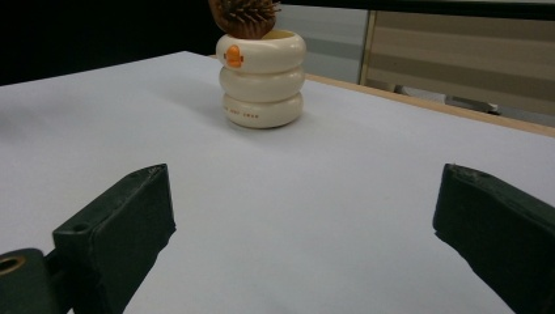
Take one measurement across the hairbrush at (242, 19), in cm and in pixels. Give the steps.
True span ≈ 7.1 cm
Edges: (214, 19), (275, 19)
Span in the image = 275 - 214 = 61 px
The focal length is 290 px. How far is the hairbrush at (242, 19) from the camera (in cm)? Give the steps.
Distance from the camera = focal length × true span / span in the image = 290 × 7.1 / 61 = 33.8 cm
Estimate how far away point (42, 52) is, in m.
0.71
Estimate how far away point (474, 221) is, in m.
0.08
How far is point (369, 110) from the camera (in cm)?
39.4
